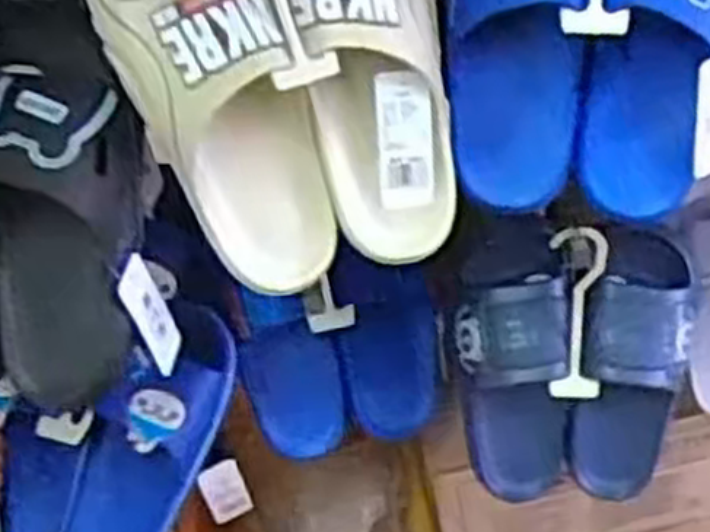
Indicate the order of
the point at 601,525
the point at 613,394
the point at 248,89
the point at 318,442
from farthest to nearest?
the point at 601,525
the point at 318,442
the point at 613,394
the point at 248,89

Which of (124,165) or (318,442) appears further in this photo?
(318,442)

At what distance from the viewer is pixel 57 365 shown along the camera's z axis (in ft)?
2.609

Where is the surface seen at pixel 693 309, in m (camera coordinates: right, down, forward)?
(0.301, 0.038, 1.000)

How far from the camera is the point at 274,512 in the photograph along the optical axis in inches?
51.04

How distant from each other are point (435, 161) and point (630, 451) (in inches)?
14.63

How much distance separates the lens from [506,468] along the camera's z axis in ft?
3.421

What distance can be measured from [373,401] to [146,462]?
21.2 cm

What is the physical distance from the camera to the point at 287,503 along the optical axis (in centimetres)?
129.1

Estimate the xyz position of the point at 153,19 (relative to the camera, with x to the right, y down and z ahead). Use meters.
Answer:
(-0.120, -0.150, 0.739)

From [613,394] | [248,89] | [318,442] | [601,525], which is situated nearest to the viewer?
[248,89]

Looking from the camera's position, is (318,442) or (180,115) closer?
(180,115)

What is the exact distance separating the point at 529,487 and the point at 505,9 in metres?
0.488

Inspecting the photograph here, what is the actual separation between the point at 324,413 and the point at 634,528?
50.7 cm

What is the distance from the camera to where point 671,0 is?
0.729m

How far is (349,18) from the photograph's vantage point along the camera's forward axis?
74.6 centimetres

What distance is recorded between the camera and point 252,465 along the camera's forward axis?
1.273m

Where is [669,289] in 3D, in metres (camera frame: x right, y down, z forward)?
(0.273, 0.020, 0.976)

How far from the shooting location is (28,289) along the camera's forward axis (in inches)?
30.80

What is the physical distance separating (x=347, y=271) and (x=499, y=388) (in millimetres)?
174

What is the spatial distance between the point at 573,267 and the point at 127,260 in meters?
0.361

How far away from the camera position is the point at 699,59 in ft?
2.456

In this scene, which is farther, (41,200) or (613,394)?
(613,394)
